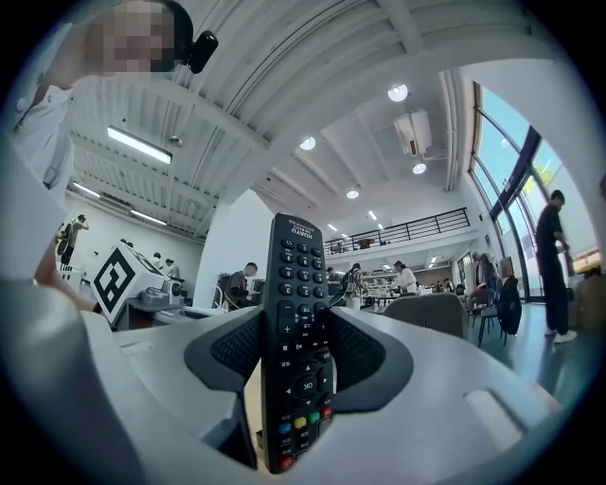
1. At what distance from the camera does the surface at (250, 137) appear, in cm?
144.5 cm from the camera.
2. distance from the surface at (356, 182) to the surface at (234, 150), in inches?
Roughly 238.0 in in a straight line.
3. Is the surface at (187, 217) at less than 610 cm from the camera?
Yep
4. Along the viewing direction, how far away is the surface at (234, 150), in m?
Roughly 1.735 m from the viewpoint.
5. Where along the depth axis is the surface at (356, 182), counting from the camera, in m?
Roughly 6.358 m.
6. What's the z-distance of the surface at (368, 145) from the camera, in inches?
174.5 in from the camera.
